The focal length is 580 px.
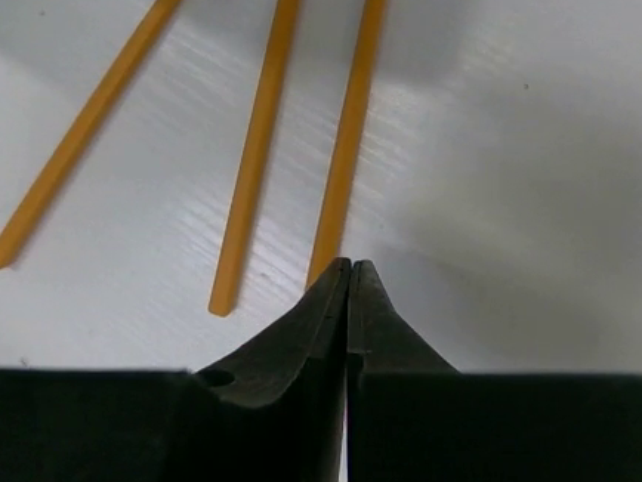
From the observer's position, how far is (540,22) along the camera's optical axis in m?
0.153

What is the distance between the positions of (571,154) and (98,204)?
153 millimetres

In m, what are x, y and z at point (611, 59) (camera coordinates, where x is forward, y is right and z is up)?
(0.150, 0.080, 0.050)

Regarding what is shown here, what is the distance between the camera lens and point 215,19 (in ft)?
0.582

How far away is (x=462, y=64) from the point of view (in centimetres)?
16.1

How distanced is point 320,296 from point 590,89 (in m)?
0.100

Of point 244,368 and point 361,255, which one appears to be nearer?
point 244,368

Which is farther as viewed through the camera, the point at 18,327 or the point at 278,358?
the point at 18,327

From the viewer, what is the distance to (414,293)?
0.591 ft

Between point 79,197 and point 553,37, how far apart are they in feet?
0.528

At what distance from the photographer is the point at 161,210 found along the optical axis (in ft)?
0.646

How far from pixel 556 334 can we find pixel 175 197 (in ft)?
0.420

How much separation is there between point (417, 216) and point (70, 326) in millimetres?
131

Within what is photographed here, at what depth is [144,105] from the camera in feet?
0.624

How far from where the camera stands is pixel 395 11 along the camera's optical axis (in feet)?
0.533

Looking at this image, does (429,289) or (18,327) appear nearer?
(429,289)

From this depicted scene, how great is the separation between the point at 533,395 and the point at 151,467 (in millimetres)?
21

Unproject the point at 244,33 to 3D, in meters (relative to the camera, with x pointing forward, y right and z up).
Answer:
(0.176, -0.023, 0.064)

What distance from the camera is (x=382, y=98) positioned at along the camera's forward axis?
16.9cm

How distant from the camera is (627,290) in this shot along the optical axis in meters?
0.163

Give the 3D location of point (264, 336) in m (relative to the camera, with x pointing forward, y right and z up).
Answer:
(0.096, -0.009, -0.015)

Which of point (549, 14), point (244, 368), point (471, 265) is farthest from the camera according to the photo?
point (471, 265)

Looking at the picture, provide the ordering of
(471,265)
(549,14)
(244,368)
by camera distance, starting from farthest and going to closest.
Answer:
(471,265) > (549,14) > (244,368)
